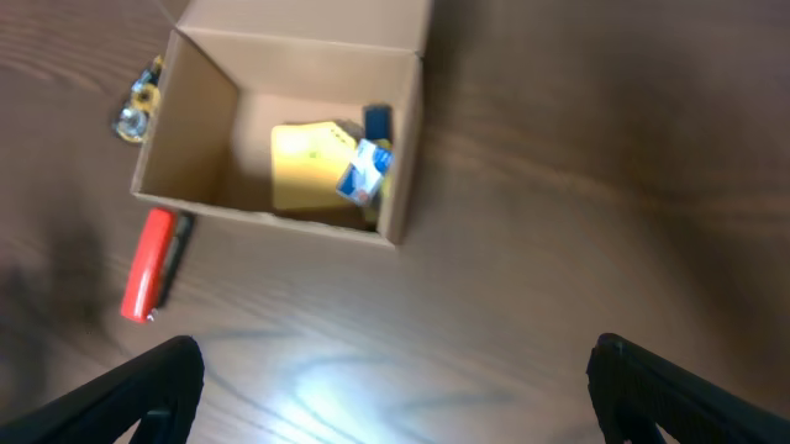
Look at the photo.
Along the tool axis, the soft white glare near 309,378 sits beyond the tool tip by 0.193m.
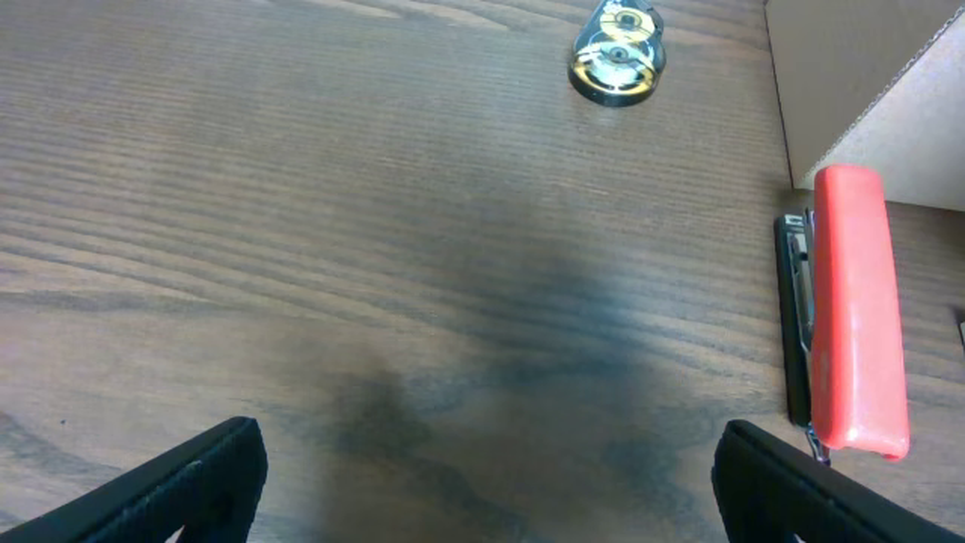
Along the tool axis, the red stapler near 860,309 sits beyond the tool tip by 0.065m.
